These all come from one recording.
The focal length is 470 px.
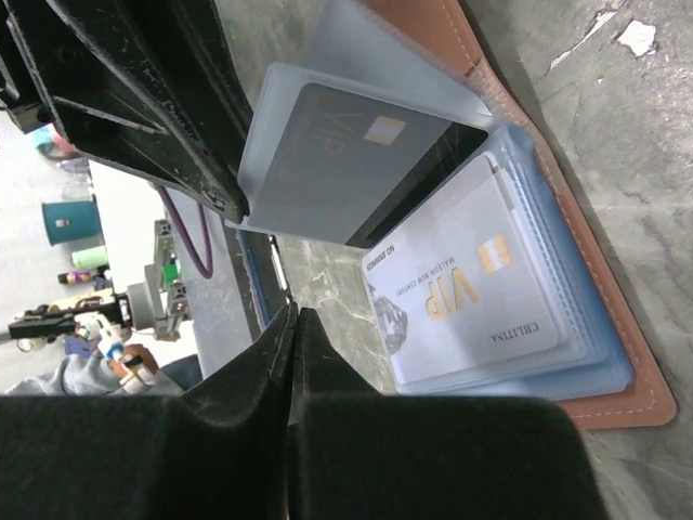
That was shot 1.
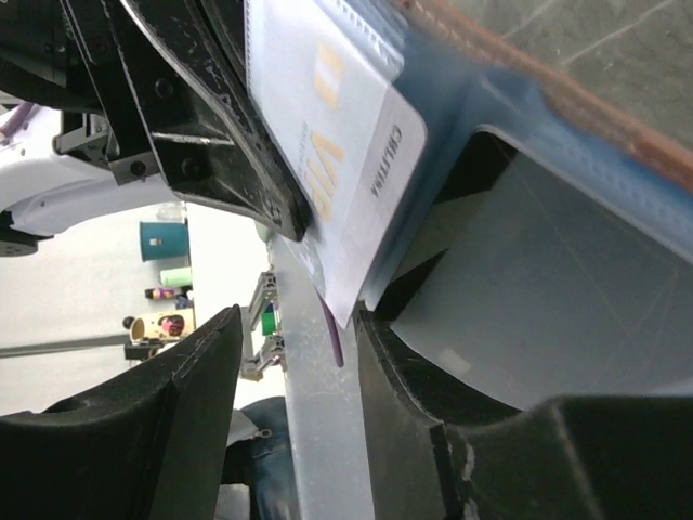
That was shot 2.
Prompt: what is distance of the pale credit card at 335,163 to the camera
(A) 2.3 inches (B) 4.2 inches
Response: (B) 4.2 inches

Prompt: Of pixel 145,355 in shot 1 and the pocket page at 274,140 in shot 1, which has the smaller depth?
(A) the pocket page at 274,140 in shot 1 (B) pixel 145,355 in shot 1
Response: (A) the pocket page at 274,140 in shot 1

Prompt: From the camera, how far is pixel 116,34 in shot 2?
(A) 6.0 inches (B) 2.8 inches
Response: (A) 6.0 inches

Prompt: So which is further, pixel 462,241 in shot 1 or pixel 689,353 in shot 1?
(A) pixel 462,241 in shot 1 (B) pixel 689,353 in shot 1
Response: (A) pixel 462,241 in shot 1

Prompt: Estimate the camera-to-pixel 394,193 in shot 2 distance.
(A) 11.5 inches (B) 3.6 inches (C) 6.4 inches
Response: (B) 3.6 inches

